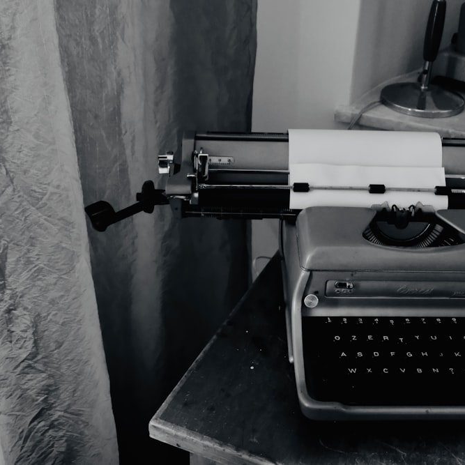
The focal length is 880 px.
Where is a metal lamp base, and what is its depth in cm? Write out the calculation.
Pixel: (422, 100)
Edge pixels: (380, 94), (463, 106)
Size in the image = sqrt((463 - 380)^2 + (106 - 94)^2) = 84 px
Actual size ≈ 15.4 cm
Depth = focal length * actual size / size in the image = 880 * 15.4 / 84 = 161.3 cm
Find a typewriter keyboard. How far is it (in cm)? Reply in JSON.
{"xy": [417, 360], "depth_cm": 109.6}
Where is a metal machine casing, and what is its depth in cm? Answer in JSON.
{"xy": [364, 260], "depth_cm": 110.8}
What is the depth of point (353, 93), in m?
1.583
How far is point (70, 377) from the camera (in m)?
1.254
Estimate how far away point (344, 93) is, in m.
1.582
